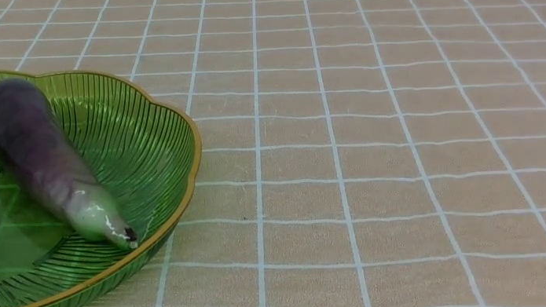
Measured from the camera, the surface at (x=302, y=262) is 14.2 in away.
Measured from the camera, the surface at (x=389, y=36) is 24.4 in away.
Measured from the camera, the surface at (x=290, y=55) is 23.2 in away.
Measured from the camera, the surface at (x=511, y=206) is 16.0 in away.
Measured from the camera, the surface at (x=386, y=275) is 13.9 in away.
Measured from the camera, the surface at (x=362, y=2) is 27.2 in away.
